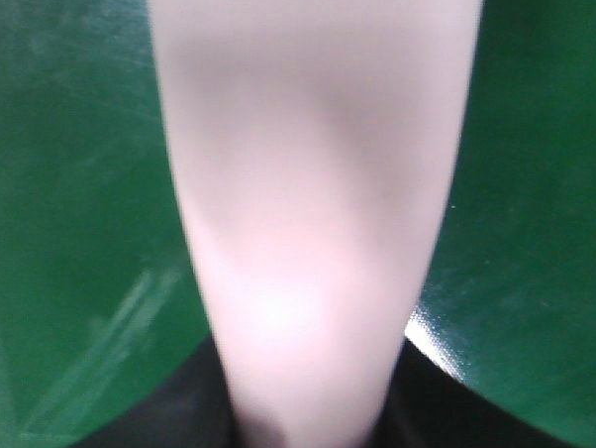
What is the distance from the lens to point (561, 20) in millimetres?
132

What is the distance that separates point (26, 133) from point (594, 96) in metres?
0.17

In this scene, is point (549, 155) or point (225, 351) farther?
point (549, 155)

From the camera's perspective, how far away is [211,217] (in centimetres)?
7.5

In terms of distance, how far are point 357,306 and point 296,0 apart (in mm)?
45

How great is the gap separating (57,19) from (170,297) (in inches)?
3.84

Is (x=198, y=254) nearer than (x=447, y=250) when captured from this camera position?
Yes

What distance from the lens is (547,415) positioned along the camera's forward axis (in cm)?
19.2

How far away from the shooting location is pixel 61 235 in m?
0.17

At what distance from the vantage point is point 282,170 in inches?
2.68

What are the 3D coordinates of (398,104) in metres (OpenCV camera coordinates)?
(0.014, -0.017, 0.067)

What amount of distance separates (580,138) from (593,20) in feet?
0.11

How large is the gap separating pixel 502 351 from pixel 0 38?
7.66 inches

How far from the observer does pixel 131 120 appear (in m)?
0.15

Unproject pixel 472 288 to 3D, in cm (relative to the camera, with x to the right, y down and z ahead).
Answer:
(6.0, 2.2, 16.9)

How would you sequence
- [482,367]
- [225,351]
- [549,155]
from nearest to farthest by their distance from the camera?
[225,351] < [549,155] < [482,367]

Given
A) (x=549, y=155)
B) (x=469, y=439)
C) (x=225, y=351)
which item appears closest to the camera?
(x=469, y=439)

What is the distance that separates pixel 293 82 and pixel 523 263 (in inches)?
5.11

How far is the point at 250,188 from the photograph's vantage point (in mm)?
70

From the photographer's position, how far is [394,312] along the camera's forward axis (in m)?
0.08

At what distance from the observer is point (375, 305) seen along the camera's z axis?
7.6 cm

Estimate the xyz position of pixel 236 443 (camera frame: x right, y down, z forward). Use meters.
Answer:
(-0.008, 0.028, 0.063)

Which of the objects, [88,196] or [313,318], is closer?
[313,318]
